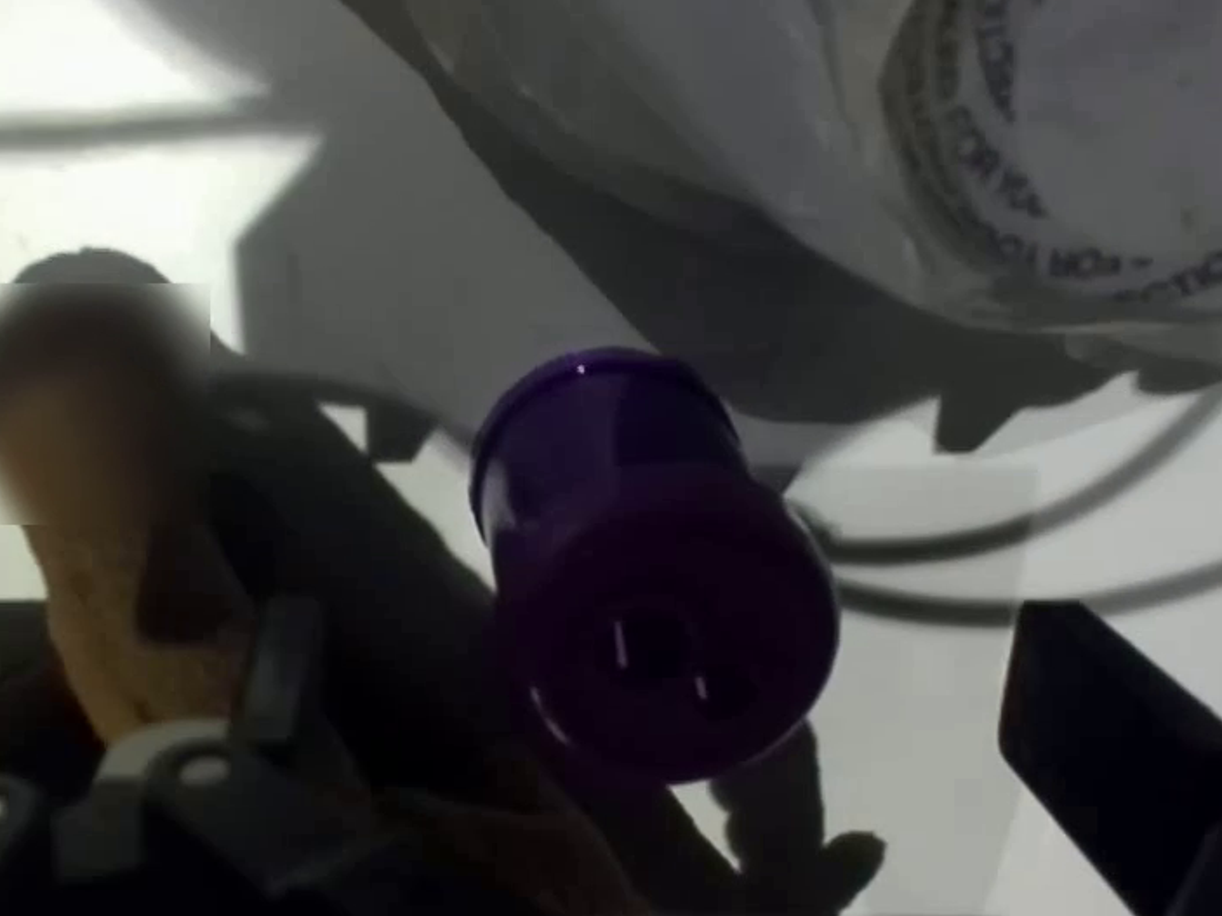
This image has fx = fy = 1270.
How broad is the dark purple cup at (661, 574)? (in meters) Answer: 0.039m
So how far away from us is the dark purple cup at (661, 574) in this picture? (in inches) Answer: 6.2in
